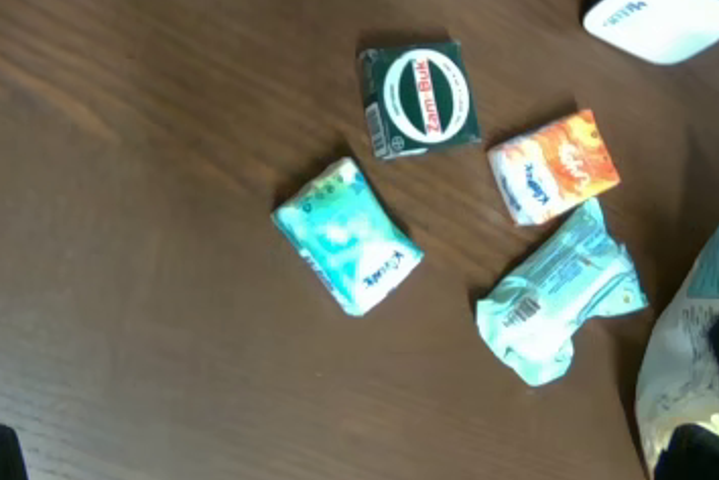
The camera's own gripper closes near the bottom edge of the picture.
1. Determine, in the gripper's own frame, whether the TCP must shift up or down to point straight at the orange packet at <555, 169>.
Go down.
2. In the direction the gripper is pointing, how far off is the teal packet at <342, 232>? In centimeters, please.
About 24.9 centimeters, forward only.
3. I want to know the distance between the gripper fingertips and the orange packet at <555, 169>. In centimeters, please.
35.4 centimeters, roughly.
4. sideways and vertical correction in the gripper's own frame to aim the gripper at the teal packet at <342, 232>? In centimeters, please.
It's 0.4 centimeters right and 8.5 centimeters down in the gripper's frame.
